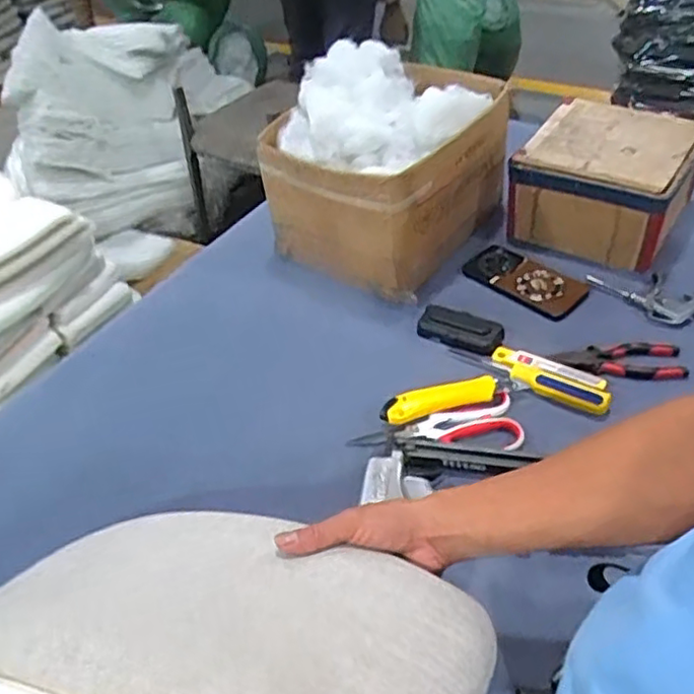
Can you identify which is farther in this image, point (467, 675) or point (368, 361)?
point (368, 361)

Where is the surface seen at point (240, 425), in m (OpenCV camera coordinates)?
(-0.130, 0.096, 0.807)

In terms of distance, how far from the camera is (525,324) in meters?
0.86

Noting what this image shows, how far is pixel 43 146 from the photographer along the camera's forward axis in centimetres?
222.7

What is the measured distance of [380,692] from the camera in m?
0.38

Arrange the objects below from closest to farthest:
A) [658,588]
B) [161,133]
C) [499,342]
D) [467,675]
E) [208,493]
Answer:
[658,588]
[467,675]
[208,493]
[499,342]
[161,133]

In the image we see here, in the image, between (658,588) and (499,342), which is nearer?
(658,588)

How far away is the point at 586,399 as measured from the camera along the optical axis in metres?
0.73

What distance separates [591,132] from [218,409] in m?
0.65

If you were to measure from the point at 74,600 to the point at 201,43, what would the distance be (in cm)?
259.5

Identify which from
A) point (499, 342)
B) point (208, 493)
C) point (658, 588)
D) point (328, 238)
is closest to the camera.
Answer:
point (658, 588)

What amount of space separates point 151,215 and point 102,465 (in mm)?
1666

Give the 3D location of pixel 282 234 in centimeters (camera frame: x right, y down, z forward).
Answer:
(-9.8, -17.0, 99.8)

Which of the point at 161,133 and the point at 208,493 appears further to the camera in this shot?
the point at 161,133

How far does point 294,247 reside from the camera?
0.99 metres

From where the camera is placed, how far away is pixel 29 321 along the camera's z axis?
54.93 inches

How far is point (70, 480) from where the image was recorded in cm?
79.0

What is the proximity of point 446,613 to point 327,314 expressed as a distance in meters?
0.56

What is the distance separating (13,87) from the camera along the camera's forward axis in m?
2.24

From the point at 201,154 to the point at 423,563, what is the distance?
191.0 centimetres

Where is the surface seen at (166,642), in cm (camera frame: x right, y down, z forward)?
(-12.0, 19.8, 44.0)

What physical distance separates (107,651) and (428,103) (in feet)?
2.34

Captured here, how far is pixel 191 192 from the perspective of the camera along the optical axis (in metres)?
2.38
